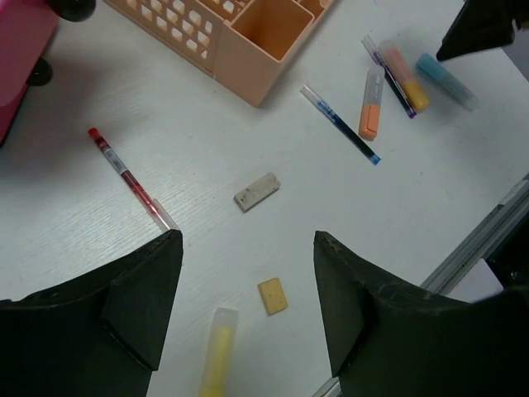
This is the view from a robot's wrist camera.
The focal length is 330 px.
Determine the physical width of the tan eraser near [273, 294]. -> approx. 2.4 centimeters
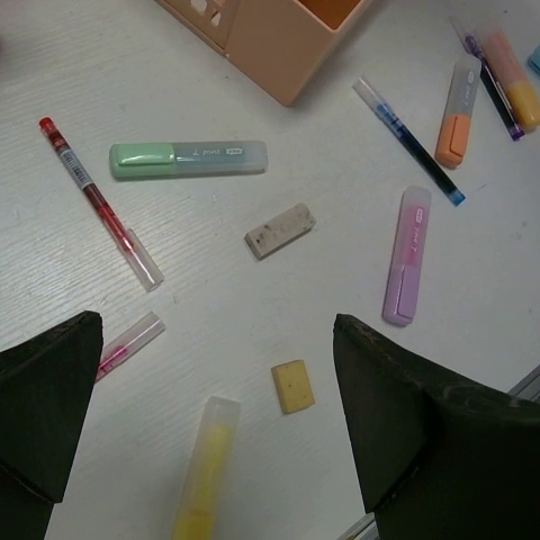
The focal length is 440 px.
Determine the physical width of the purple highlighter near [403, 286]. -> approx. 2.4 centimeters
